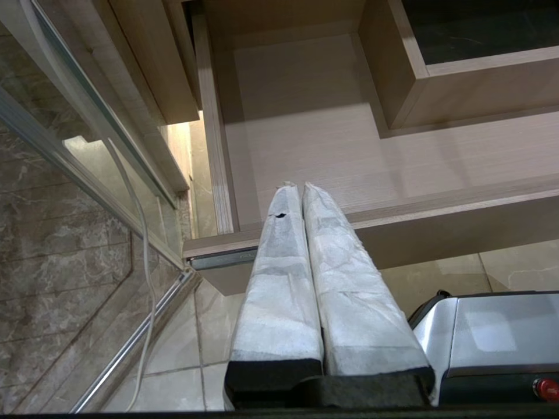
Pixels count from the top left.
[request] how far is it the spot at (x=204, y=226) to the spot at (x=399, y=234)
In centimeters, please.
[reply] 47
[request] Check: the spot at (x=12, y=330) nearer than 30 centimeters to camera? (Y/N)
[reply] N
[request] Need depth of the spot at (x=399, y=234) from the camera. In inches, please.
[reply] 13
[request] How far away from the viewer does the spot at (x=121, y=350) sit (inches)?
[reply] 25
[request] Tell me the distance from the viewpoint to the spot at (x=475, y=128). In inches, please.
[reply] 22
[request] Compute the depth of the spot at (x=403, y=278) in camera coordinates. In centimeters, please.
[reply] 70
